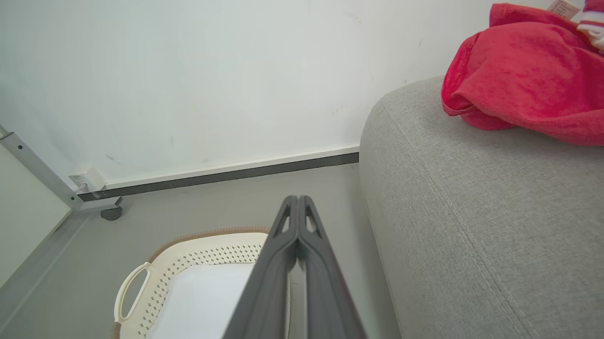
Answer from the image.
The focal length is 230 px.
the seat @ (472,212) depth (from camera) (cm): 20.2
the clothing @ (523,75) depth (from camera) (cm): 19.4
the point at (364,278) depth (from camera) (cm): 50.9
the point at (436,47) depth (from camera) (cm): 57.4
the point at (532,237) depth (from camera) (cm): 16.3
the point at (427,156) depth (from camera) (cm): 27.1
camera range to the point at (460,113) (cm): 24.7
